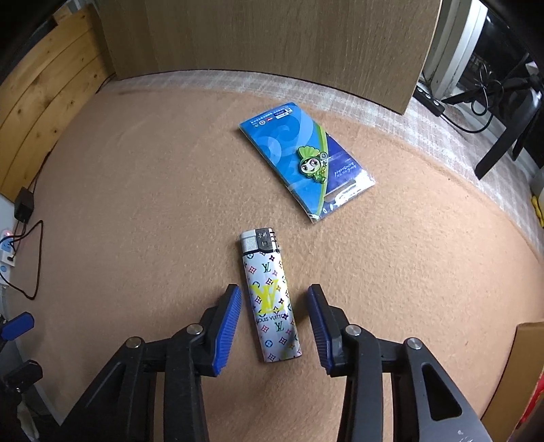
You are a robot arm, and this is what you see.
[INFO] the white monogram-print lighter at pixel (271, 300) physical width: 2.2 centimetres
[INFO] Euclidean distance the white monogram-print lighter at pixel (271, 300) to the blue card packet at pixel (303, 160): 9.9 centimetres
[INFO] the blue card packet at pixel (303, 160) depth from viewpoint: 14.5 centimetres
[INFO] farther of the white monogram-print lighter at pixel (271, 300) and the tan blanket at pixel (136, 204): the tan blanket
